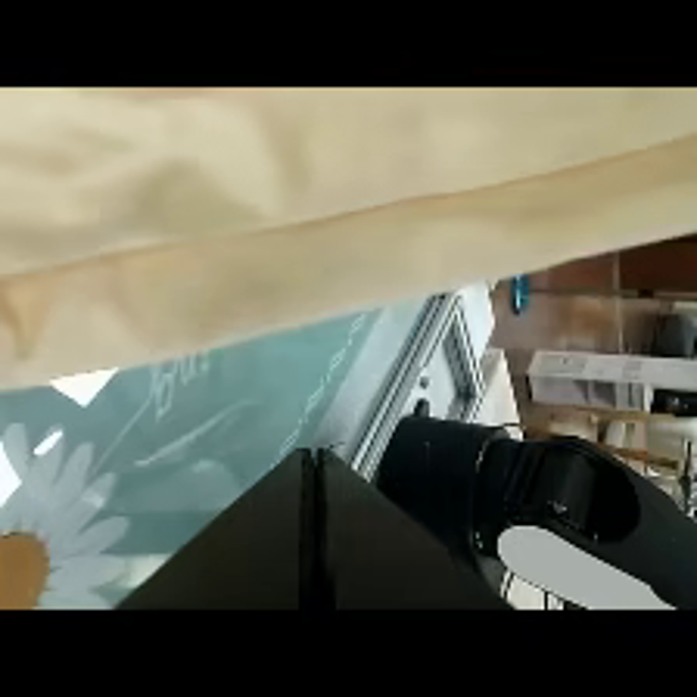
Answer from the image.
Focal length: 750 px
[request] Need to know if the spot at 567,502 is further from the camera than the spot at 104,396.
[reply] Yes
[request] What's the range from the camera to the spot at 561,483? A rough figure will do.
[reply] Around 48 cm
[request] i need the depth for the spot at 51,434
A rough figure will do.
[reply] Around 29 cm
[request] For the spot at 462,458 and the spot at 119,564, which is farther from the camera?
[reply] The spot at 462,458
